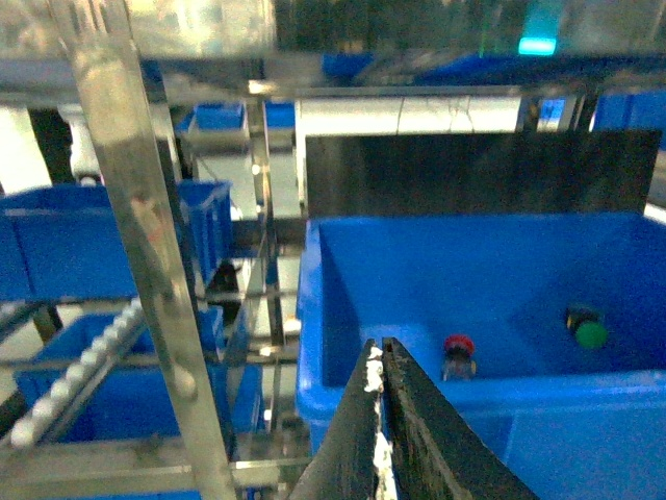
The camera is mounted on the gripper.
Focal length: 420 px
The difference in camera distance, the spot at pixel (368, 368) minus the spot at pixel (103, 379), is -494 mm.
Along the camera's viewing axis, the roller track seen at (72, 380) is 516 mm out.
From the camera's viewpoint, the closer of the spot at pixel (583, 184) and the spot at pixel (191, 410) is the spot at pixel (191, 410).
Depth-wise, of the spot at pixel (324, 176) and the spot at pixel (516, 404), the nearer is the spot at pixel (516, 404).
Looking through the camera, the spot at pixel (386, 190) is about 551 mm away.
